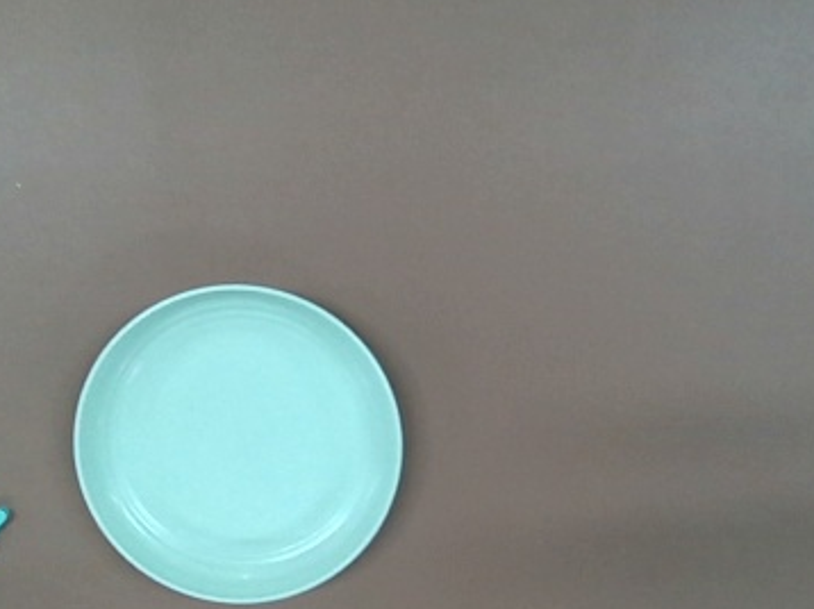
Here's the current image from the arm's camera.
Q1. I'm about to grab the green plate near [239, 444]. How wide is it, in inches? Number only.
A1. 7.9

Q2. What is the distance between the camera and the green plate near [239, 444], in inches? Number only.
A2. 21.8

